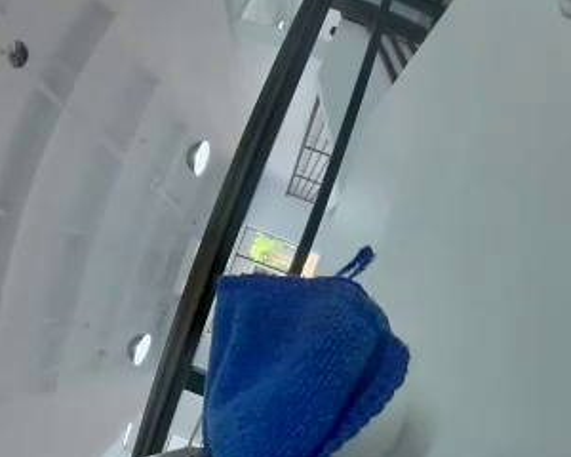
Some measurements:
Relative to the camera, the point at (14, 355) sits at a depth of 2608 mm.
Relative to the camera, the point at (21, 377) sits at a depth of 2704 mm.
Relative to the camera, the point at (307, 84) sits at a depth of 4167 mm.
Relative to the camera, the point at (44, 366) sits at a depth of 3126 mm.
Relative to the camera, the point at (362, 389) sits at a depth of 79 mm.
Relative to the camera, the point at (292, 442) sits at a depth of 69 mm.
